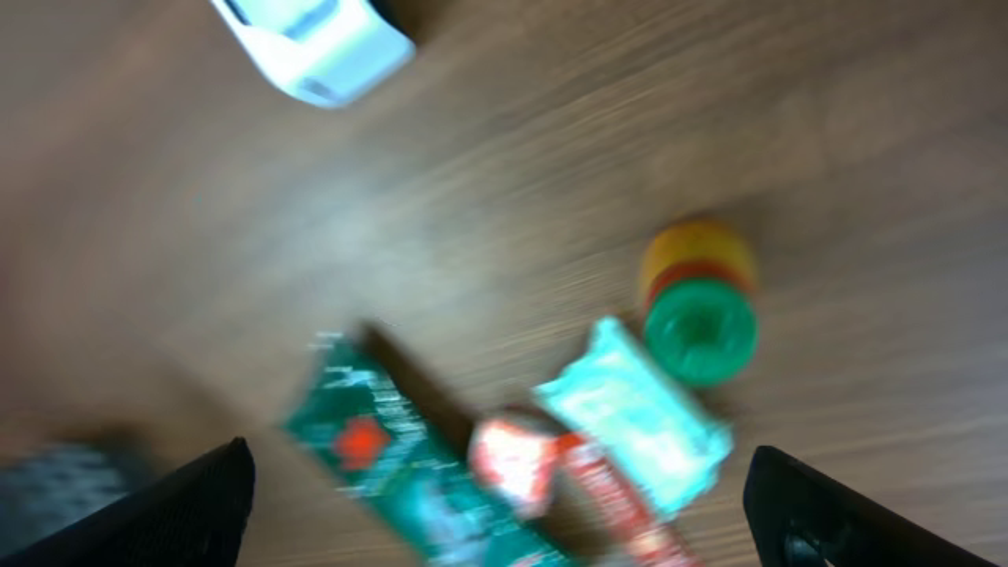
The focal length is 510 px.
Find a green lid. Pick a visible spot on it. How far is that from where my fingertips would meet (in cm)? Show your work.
Where the fingertips would meet: pixel (498, 469), depth ≈ 9.5 cm
Green lid: pixel (701, 333), depth ≈ 24.7 cm
Forward = object depth - fingertip depth = 24.7 - 9.5 = 15.2 cm
Right of the fingertips ≈ 9.8 cm
Down from the fingertips ≈ -1.0 cm
Straight-line distance = sqrt(forward^2 + right^2 + down^2) = sqrt(15.2^2 + 9.8^2 + (-1.0)^2) = 18.1 cm
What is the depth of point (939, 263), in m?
0.293
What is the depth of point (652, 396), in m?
0.336
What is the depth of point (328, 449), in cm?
45.3
